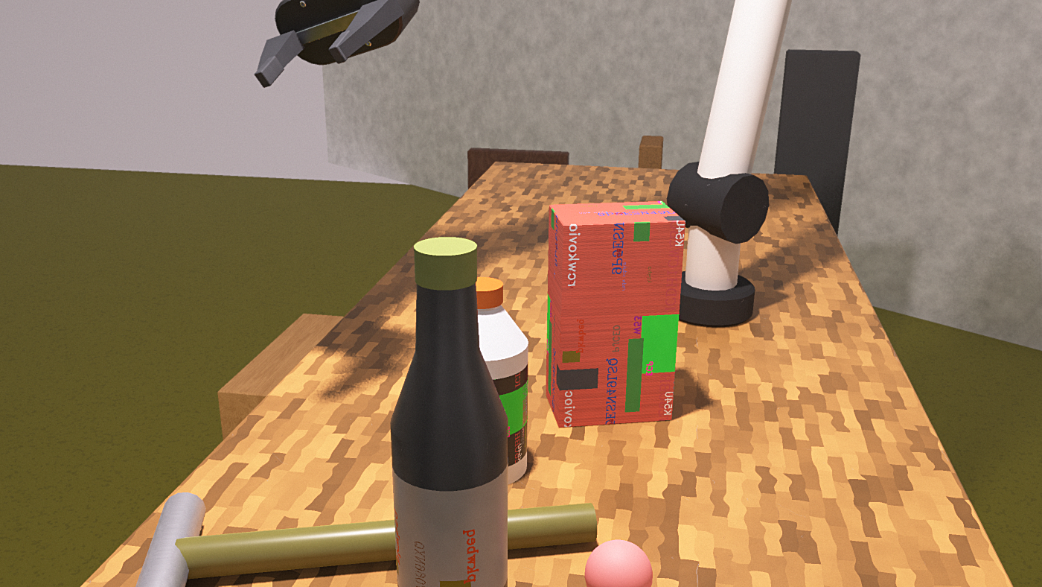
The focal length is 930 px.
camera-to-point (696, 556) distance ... 0.597 metres
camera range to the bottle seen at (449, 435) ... 0.447 metres
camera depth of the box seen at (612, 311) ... 0.729 metres
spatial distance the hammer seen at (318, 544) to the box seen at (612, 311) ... 0.288 metres
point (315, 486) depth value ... 0.671 metres
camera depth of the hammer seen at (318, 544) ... 0.571 metres
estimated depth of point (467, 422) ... 0.449 metres
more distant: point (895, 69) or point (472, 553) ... point (895, 69)
